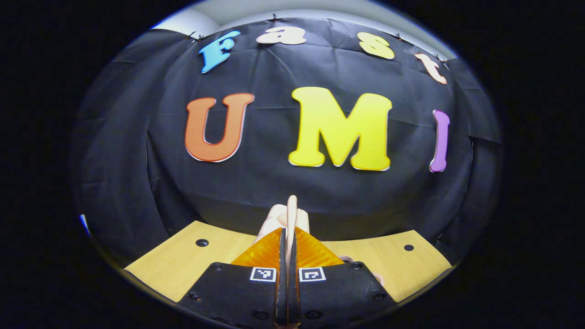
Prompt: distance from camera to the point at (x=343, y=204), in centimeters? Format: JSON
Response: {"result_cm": 40.9}

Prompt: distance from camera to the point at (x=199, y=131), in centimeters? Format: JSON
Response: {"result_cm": 41.3}

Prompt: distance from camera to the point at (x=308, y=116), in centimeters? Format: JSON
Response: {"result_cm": 37.7}

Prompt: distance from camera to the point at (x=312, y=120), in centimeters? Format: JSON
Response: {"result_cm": 37.8}

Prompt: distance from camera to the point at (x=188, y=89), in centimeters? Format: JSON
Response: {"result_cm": 39.4}

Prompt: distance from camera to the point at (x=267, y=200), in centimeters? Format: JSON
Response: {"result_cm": 42.8}

